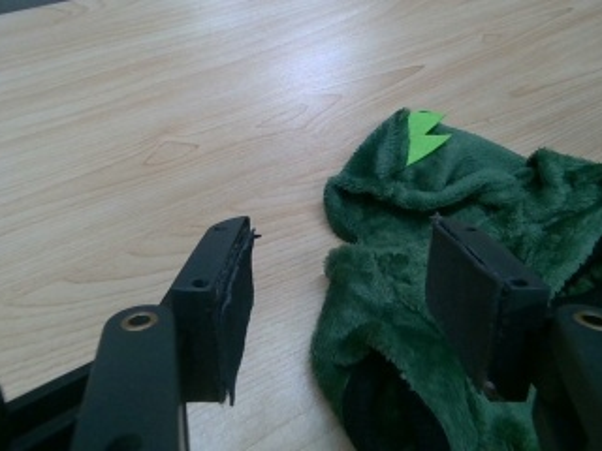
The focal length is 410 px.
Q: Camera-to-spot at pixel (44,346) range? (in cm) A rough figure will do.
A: Its depth is about 17 cm.
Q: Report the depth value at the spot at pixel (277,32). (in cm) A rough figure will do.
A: 30 cm, roughly.
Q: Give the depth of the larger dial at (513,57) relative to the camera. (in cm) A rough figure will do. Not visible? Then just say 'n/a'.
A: n/a
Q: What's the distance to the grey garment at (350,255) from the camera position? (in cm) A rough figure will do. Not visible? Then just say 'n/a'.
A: n/a
